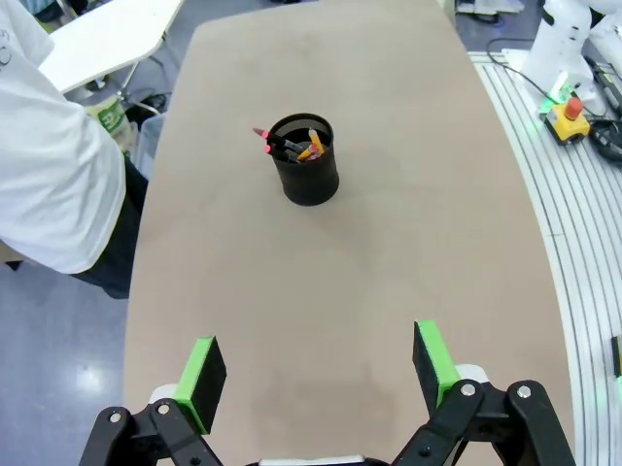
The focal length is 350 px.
<question>I'd like the distance from the camera to the holder at <304, 160>. Report lengths in centimeters.</question>
<answer>41.2cm</answer>
<question>Based on this photo, what's the distance between the spot at pixel <57, 249> and the holder at <304, 160>? Report lengths in centimeters.</question>
<answer>47.4cm</answer>
<question>Give me the depth of the spot at pixel <301, 249>. Report lengths in centimeters.</question>
<answer>46.9cm</answer>
<question>Tell me the distance between the camera and the spot at pixel <182, 414>. Report lengths in centimeters.</question>
<answer>9.7cm</answer>
<question>Where along the depth axis is the spot at pixel <203, 206>, counting from the camera? Report lengths in centimeters.</question>
<answer>51.9cm</answer>
